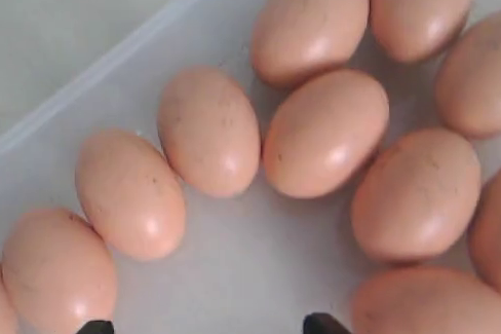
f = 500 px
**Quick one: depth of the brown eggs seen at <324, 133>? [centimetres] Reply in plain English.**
From where the picture was taken, the brown eggs seen at <324, 133> is about 19.0 centimetres away.

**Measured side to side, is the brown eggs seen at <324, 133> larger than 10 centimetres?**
no

